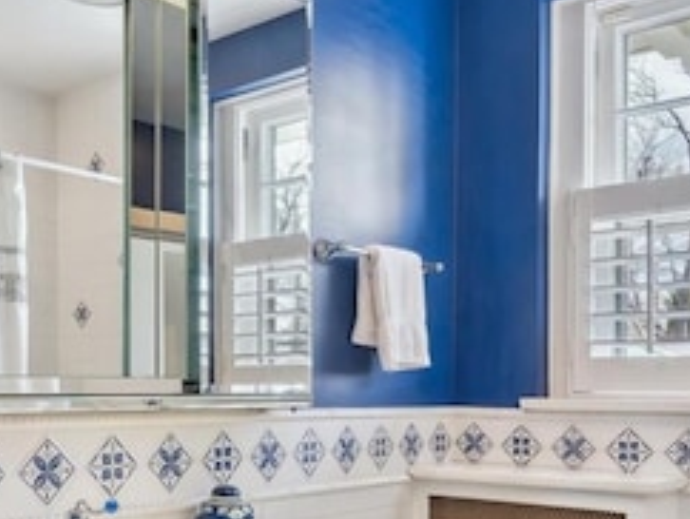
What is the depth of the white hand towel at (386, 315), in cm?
226.0
